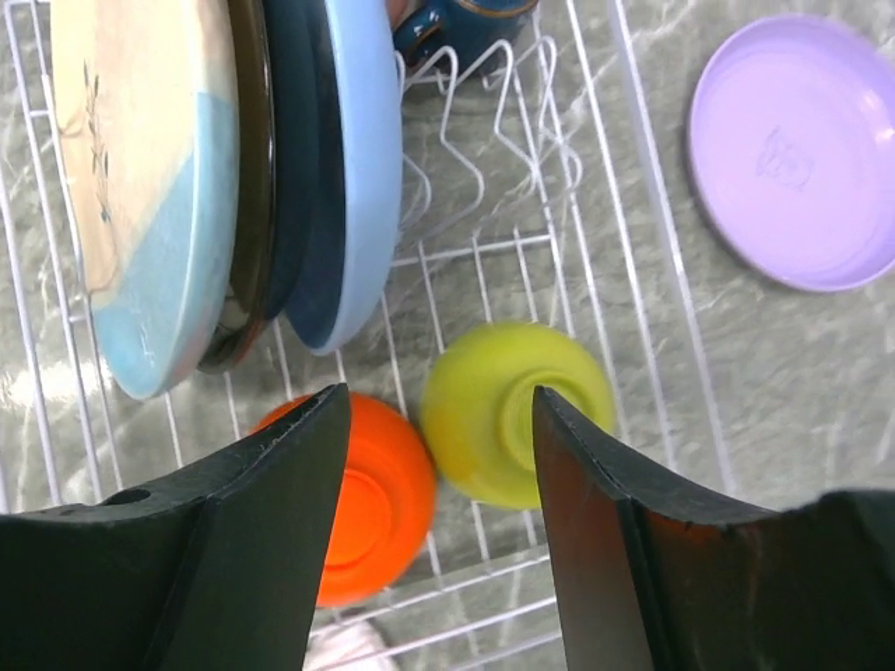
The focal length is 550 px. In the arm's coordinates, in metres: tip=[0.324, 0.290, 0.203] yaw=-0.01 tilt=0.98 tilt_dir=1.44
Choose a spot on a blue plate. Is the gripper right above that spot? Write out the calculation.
Blue plate: at (144, 70)
Spot straight below the gripper: (396, 393)
Gap right in the picture ≈ -0.094 m
Gap up in the picture ≈ 0.109 m
Picture right, in the arm's axes = (cos(yaw), sin(yaw)) = (cos(-0.01), sin(-0.01)) = (1.000, -0.010)
Picture up, in the arm's axes = (-sin(yaw), cos(yaw)) = (0.010, 1.000)
Move = gap right × picture right + gap up × picture up = -0.094 × (1.000, -0.010) + 0.109 × (0.010, 1.000) = (-0.093, 0.110) m
Goal = tip + move = (0.324, 0.290) + (-0.093, 0.110) = (0.231, 0.400) m
Length of the move = √((-0.093)² + 0.110²) = 0.144 m
Lined up (within 0.02 m)? 0.144 ≥ 0.02, so no
